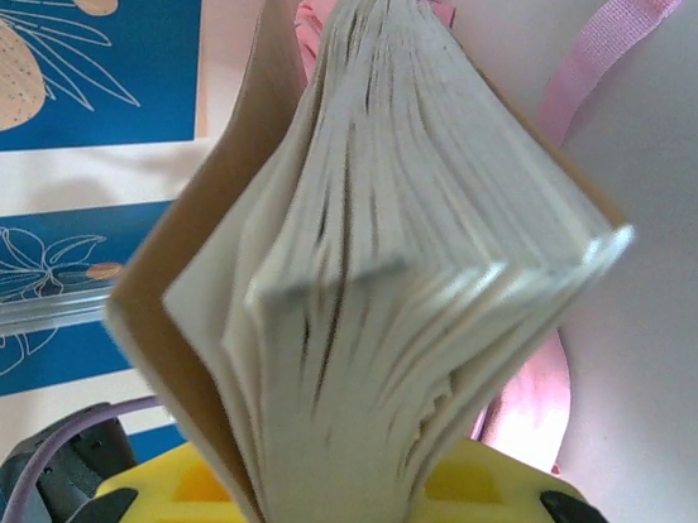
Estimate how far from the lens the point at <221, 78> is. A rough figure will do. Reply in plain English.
Relative to the camera, the point at <221, 78> sits at a depth of 52 centimetres.
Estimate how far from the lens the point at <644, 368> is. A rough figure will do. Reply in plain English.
Relative to the camera, the point at <644, 368> sits at a depth of 24 centimetres.
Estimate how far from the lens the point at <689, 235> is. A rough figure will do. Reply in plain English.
Relative to the camera, the point at <689, 235> sits at a depth of 21 centimetres.
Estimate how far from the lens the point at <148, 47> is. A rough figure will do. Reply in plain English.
Relative to the camera, the point at <148, 47> sits at a depth of 46 centimetres.
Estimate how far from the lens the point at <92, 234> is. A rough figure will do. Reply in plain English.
Relative to the camera, the point at <92, 234> sits at a depth of 70 centimetres.
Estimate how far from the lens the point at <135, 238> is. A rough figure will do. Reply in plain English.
Relative to the camera, the point at <135, 238> sits at a depth of 74 centimetres.
